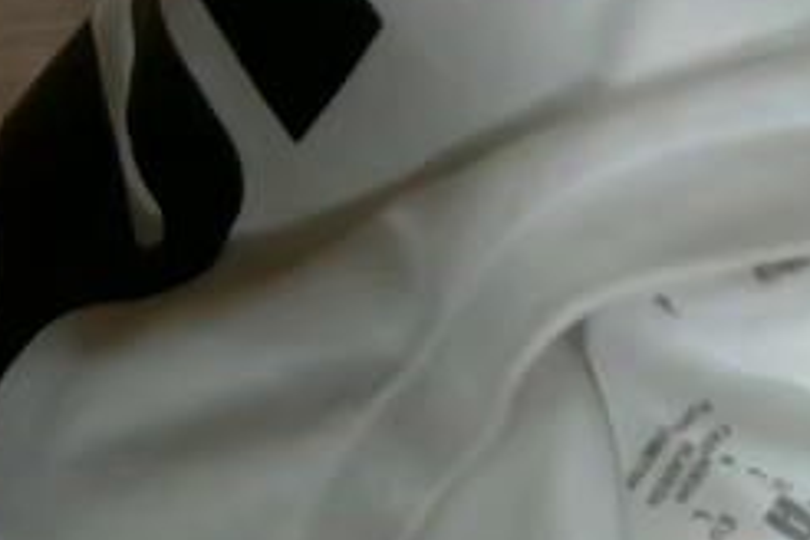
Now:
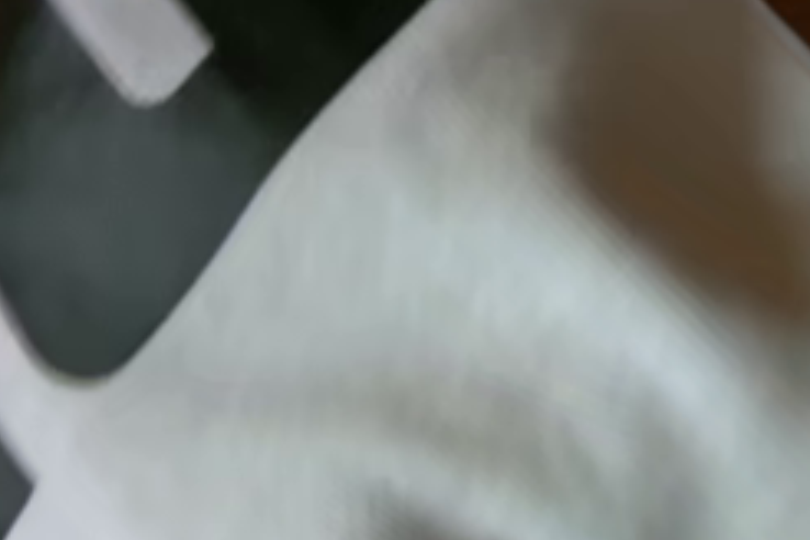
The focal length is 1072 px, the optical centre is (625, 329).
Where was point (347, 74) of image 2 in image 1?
out of view
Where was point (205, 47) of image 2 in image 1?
out of view
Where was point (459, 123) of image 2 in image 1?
out of view
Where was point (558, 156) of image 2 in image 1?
out of view
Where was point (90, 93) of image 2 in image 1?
out of view
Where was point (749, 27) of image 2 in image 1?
out of view
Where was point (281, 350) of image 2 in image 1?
out of view
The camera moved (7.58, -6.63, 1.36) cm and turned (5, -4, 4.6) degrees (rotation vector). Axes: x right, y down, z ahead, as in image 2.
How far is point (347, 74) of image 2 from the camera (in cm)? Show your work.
Same point in image 1: out of view, so can't triangulate
Depth: about 10.4 cm
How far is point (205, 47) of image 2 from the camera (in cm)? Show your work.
Same point in image 1: out of view, so can't triangulate
Depth: about 11.0 cm
